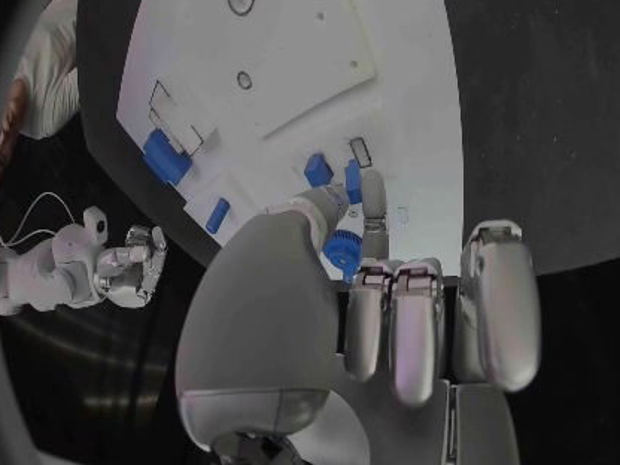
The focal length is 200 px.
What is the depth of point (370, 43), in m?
0.10
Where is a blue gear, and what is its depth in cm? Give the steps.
Position in the image: (342, 251)
Endpoints: (337, 267), (354, 233)
Span in the image = √((354 − 337)² + (267 − 233)²) = 38 px
Physical span ≈ 4.3 cm
Distance = focal length × physical span / span in the image = 200 × 4.3 / 38 = 22.6 cm
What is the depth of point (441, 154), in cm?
13.7
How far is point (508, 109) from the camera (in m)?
0.10
